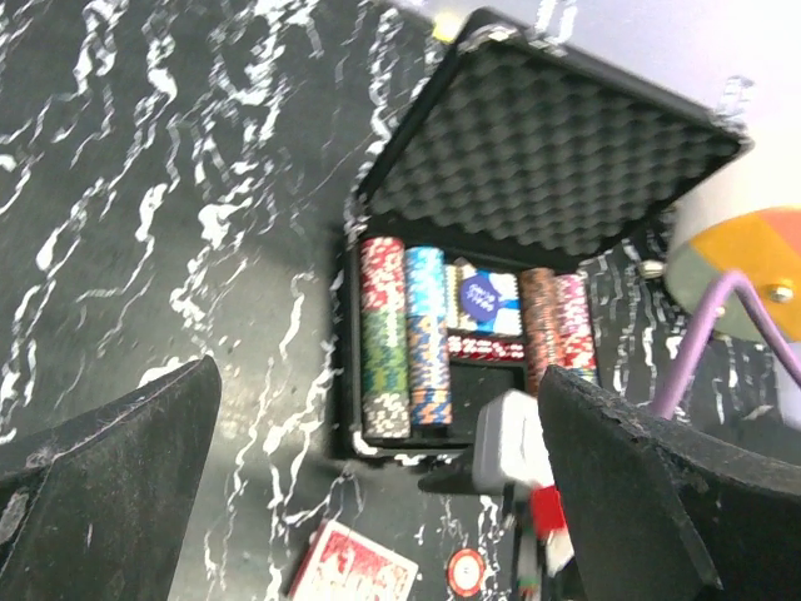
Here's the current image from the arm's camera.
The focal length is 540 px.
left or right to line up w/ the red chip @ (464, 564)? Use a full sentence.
From the hand's current position, the red chip @ (464, 564) is to the right.
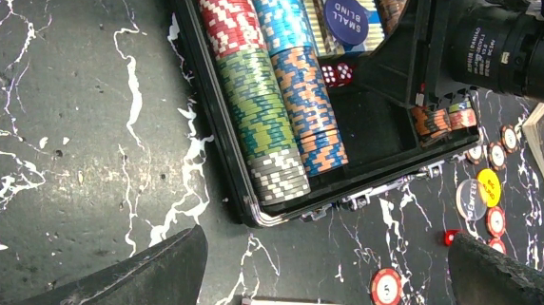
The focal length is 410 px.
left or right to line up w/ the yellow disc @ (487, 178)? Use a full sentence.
From the hand's current position, the yellow disc @ (487, 178) is to the right.
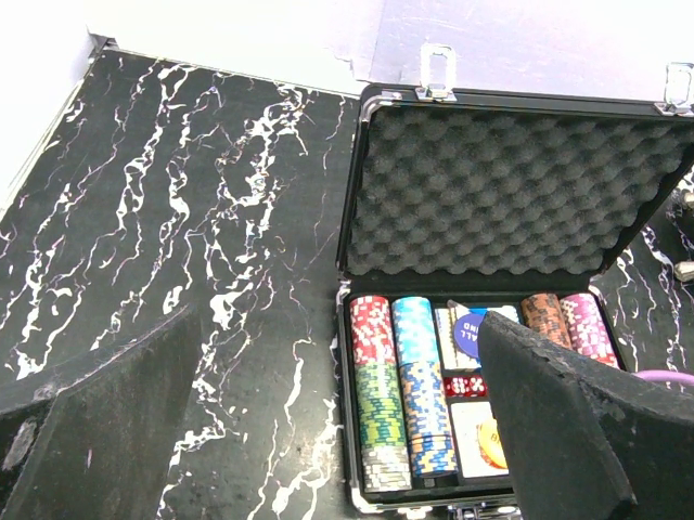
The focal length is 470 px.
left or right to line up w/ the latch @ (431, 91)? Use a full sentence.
From the hand's current position, the latch @ (431, 91) is to the right.
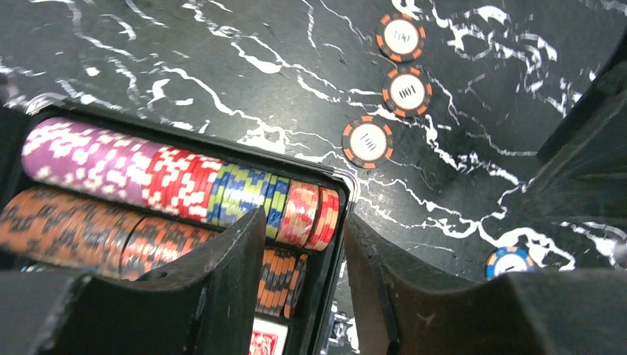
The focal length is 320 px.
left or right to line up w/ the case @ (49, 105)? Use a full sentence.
From the hand's current position, the case @ (49, 105) is to the left.
